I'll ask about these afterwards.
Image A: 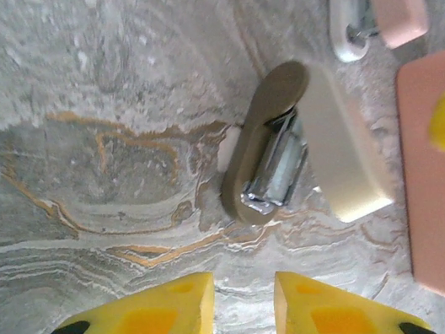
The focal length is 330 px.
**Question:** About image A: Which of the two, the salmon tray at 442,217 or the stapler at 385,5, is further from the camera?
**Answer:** salmon tray

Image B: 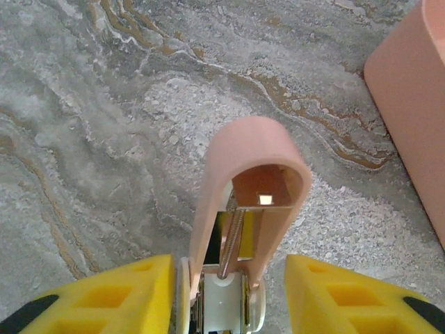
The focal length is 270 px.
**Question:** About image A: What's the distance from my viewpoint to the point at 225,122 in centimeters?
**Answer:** 13.1

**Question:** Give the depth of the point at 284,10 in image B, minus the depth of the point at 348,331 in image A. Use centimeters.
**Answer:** 8.3

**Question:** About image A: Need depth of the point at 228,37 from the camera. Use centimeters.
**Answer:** 13.2

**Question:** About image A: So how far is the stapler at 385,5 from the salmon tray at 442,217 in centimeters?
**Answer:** 14.2

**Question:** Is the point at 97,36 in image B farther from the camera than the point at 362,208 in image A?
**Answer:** yes

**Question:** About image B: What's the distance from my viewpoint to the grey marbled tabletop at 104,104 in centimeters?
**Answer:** 11.6

